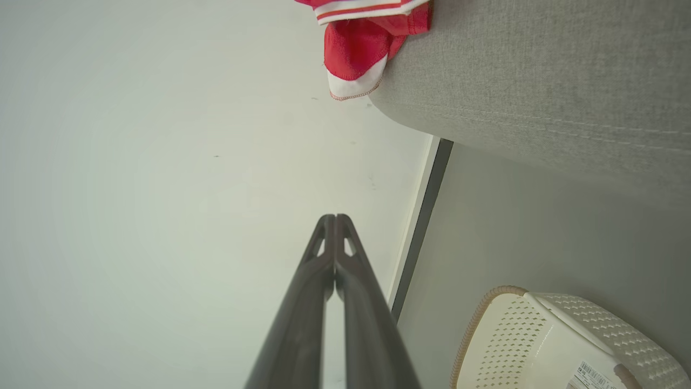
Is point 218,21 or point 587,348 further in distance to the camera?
point 218,21

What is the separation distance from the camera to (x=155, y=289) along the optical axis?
71.0 centimetres

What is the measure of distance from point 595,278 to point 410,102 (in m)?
0.387

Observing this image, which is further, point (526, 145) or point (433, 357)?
point (433, 357)

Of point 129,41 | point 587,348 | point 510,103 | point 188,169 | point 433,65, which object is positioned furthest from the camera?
point 188,169

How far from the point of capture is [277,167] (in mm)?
628

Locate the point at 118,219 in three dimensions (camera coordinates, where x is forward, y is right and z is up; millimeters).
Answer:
(602, -542, -8)

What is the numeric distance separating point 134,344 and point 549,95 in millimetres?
1113

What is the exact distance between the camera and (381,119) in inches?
24.52

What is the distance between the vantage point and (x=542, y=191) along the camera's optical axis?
1.507ft

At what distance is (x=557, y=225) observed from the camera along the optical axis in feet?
1.422

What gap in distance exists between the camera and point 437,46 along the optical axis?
0.216 m

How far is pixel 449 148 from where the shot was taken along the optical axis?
687 millimetres

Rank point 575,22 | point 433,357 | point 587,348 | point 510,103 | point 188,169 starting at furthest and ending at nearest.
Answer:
point 433,357 → point 188,169 → point 587,348 → point 510,103 → point 575,22

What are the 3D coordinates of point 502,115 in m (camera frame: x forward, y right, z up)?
(0.184, 0.112, 0.071)

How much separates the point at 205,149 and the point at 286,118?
0.638 feet

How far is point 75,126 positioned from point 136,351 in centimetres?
69.4

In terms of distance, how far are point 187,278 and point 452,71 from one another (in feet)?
2.590

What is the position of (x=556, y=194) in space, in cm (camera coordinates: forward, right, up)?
(43.5, 35.8, 3.7)

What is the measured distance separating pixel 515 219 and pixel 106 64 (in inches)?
33.29

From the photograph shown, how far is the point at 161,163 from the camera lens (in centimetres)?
57.1

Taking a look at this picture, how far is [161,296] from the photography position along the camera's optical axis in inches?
28.59

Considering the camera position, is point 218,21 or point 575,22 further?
point 218,21
